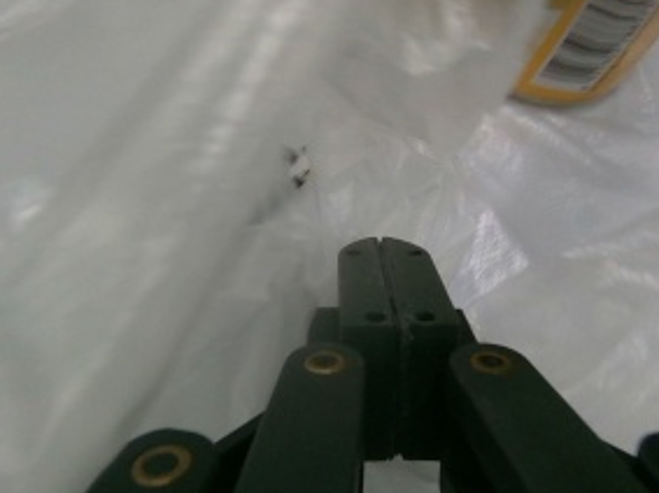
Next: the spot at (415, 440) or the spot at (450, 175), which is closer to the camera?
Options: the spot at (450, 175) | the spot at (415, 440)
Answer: the spot at (415, 440)
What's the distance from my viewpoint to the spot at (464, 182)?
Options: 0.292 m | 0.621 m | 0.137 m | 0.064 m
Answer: 0.137 m
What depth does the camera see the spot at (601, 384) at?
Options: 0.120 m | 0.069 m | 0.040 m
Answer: 0.120 m
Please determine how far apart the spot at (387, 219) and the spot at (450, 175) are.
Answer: 0.022 m.
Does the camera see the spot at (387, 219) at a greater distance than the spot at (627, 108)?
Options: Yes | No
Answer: No
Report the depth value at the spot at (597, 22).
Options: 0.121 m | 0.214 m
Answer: 0.121 m
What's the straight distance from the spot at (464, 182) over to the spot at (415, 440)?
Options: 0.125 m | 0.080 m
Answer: 0.080 m
